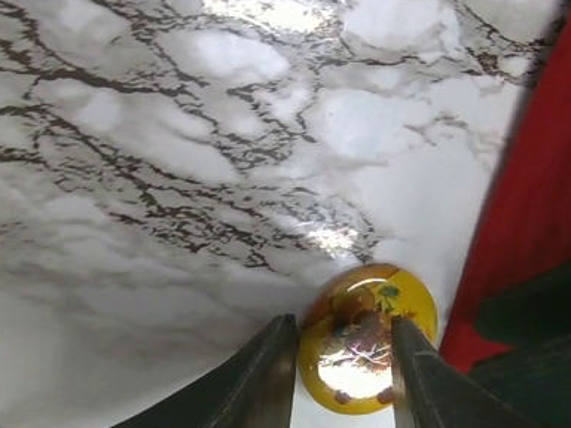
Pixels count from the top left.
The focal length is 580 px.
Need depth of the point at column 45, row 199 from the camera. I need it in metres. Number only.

0.121

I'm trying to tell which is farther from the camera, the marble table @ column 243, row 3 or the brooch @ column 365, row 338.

brooch

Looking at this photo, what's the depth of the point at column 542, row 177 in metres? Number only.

0.165

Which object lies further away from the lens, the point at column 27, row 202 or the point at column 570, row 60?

point at column 570, row 60

